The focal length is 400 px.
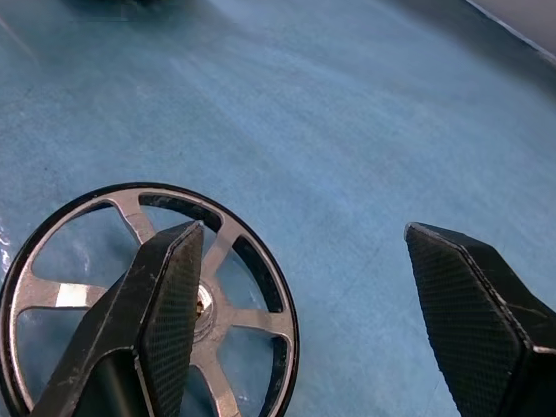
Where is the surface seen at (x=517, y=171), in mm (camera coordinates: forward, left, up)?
(257, -153, 24)

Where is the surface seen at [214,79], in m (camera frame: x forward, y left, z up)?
(0.220, 0.036, 0.073)

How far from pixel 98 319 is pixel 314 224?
0.405 ft

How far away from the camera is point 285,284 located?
140 millimetres

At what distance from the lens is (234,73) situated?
9.04 inches

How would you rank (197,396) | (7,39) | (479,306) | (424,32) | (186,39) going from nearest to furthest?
(479,306), (197,396), (7,39), (186,39), (424,32)

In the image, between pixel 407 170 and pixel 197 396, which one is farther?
pixel 407 170

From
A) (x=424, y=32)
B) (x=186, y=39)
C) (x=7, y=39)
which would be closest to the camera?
(x=7, y=39)

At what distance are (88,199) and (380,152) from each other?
6.33 inches

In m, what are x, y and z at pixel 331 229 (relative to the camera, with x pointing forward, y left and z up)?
(0.180, -0.024, -0.010)

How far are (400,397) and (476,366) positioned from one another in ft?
0.258

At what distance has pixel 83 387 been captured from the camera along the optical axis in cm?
5.4

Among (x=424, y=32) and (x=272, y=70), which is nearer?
(x=272, y=70)

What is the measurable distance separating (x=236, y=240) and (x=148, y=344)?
8.0cm

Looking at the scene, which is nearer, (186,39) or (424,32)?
(186,39)

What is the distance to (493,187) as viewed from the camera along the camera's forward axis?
0.238 meters

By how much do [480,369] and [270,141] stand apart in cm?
15.1

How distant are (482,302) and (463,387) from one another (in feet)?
0.061

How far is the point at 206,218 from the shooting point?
5.51 inches

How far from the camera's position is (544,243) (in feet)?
0.723

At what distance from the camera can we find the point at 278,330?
130 mm

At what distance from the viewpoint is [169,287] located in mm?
73

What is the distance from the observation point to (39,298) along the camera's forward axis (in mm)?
103
